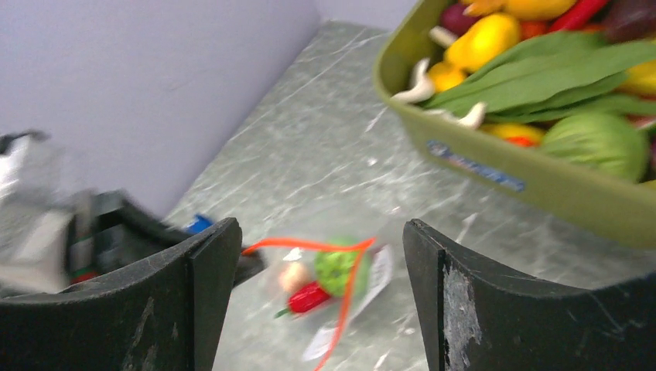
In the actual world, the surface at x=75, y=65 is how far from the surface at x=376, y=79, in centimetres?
45.3 cm

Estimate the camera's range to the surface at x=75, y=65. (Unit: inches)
19.6 in

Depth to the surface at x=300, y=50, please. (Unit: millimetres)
789 mm

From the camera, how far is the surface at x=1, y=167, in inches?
5.1 in

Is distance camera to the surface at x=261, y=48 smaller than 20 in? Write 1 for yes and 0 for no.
0

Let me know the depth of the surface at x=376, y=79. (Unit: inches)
15.7 in

